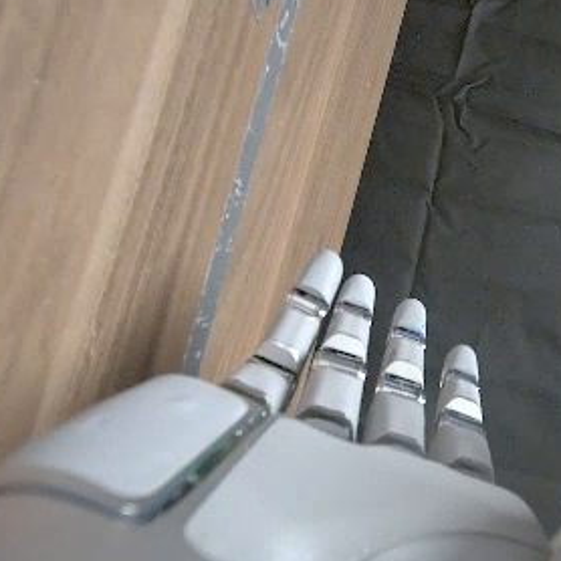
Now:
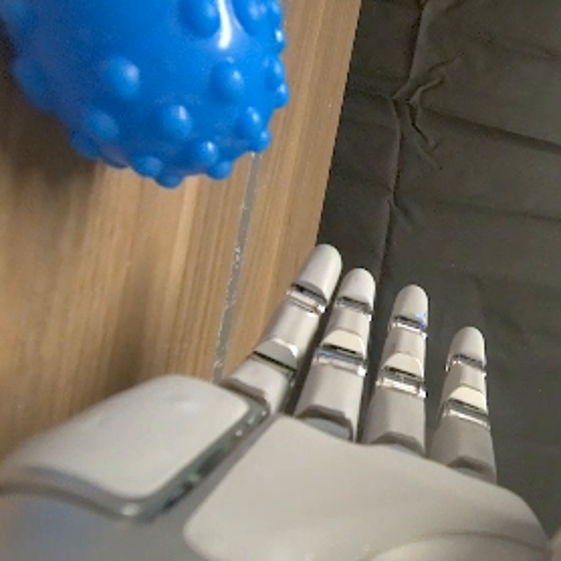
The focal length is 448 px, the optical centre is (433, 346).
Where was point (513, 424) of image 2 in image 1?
[557, 461]
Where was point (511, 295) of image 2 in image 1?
[559, 312]
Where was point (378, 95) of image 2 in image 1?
[421, 92]
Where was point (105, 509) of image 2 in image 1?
on the gripper
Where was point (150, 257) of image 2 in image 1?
[90, 110]
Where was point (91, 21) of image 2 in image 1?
out of view
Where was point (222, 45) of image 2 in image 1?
out of view
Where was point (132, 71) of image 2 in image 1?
out of view
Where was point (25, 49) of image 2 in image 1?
out of view
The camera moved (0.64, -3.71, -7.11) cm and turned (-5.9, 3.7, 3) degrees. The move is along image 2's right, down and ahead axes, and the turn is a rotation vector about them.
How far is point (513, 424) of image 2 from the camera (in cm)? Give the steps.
In image 1: (557, 461)
Lens distortion: small, but non-square pixels can throw off triangulation
Depth by eye ≈ 62.7 cm
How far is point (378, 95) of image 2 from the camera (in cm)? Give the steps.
In image 1: (421, 92)
Lens distortion: small, but non-square pixels can throw off triangulation
Depth by eye ≈ 58.5 cm
